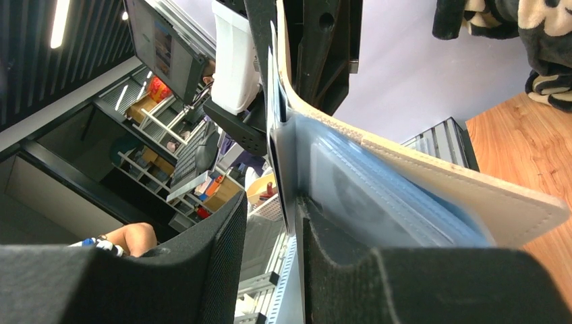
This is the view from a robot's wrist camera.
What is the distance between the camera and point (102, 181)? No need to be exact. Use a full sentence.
In this image, the depth of point (102, 181) is roughly 402 cm.
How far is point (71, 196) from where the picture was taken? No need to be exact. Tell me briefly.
Point (71, 196) sits 354 cm from the camera.
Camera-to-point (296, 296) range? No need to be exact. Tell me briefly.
The depth at point (296, 296) is 67 cm.
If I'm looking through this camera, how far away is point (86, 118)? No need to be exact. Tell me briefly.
Point (86, 118) lies at roughly 414 cm from the camera.
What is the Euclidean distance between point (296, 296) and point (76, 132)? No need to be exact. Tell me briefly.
Going straight from point (296, 296) to point (76, 132) covers 460 cm.
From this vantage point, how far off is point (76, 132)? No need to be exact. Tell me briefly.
The distance between the lens and point (76, 132) is 410 cm.
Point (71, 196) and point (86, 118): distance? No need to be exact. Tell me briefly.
The distance from point (71, 196) to point (86, 118) is 123 cm.
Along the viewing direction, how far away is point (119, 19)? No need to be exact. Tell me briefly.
Point (119, 19) is at a depth of 374 cm.
